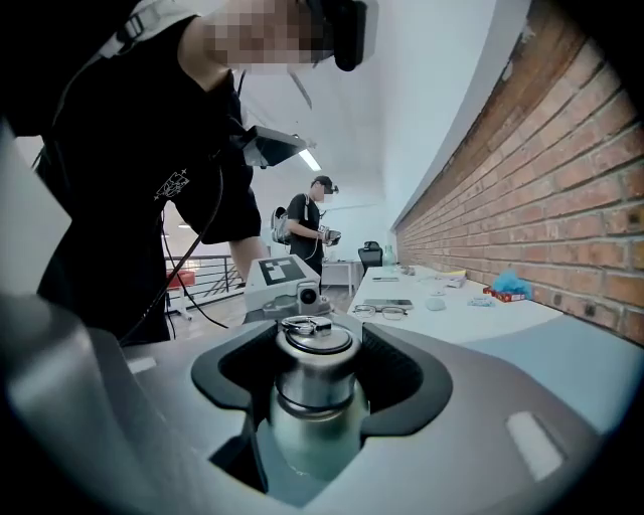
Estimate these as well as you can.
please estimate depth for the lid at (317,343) about 0.08 m
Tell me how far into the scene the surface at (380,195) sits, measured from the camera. about 3.45 m
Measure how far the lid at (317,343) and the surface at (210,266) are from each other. about 3.67 m
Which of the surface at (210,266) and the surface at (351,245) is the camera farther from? the surface at (351,245)
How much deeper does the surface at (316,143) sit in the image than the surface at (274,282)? about 2.38 m
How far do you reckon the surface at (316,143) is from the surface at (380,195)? about 1.91 m
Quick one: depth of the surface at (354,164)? about 3.39 m
